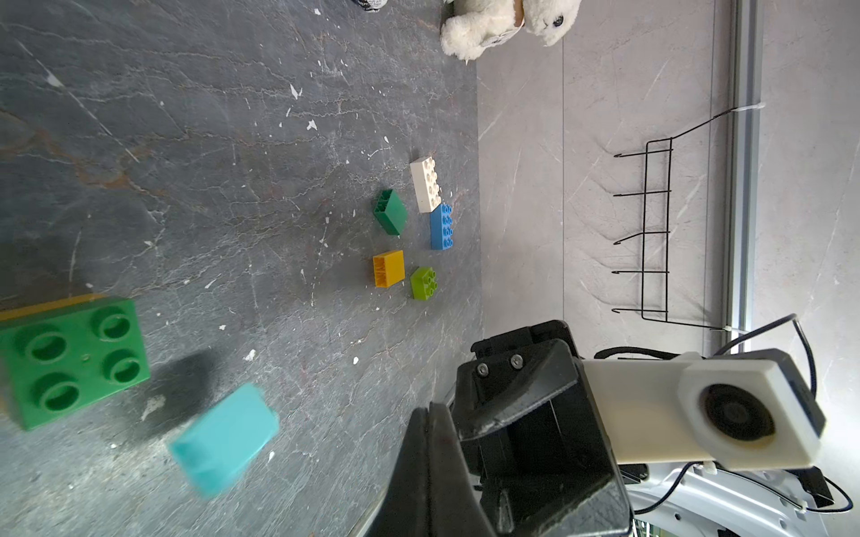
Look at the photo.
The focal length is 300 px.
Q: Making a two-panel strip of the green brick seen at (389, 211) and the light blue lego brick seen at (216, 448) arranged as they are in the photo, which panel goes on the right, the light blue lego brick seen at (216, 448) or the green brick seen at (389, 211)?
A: The green brick
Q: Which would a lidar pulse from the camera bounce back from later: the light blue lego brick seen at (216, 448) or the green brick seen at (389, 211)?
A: The green brick
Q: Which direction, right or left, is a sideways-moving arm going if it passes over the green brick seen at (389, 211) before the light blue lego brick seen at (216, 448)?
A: Left
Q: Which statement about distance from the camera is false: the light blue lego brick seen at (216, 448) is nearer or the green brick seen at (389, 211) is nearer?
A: The green brick is nearer
